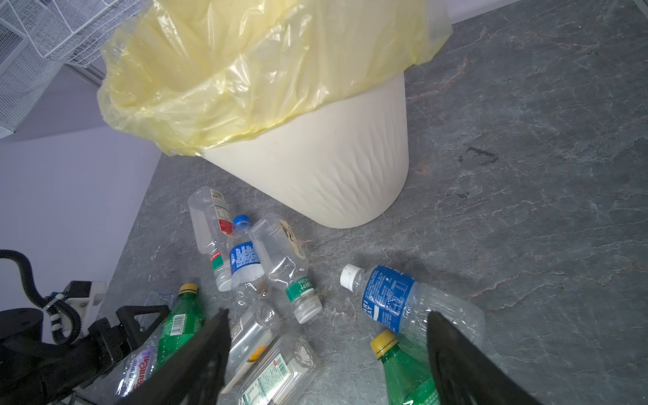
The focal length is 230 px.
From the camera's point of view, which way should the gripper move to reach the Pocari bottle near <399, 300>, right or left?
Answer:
right
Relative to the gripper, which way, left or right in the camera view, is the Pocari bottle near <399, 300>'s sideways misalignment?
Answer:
right
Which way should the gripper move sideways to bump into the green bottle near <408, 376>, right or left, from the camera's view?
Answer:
right
